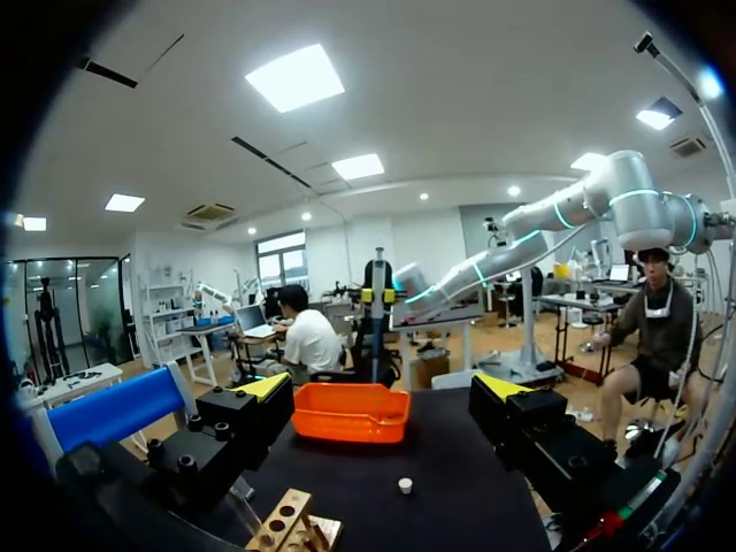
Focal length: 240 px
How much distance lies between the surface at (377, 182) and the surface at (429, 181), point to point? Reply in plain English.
The direct distance between the surface at (377, 182) and the surface at (429, 181) works out to 0.83 m.

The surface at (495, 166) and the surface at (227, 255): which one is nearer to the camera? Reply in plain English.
Weighing the surface at (495, 166) against the surface at (227, 255) for camera distance, the nearer is the surface at (495, 166).

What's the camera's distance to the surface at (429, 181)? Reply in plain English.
The surface at (429, 181) appears at a camera distance of 3.59 m.

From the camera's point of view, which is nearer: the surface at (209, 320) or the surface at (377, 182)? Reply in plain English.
Between the surface at (209, 320) and the surface at (377, 182), the one more in the foreground is the surface at (209, 320).

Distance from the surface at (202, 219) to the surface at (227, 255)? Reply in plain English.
The vector from the surface at (227, 255) to the surface at (202, 219) has a length of 1.73 m.

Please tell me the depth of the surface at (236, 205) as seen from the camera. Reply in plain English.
The estimated depth of the surface at (236, 205) from the camera is 3.42 m.

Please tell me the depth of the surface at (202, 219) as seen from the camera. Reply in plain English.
The camera is separated from the surface at (202, 219) by 3.48 m.

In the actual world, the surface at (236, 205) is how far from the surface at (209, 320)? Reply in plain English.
The vector from the surface at (236, 205) to the surface at (209, 320) has a length of 1.93 m.

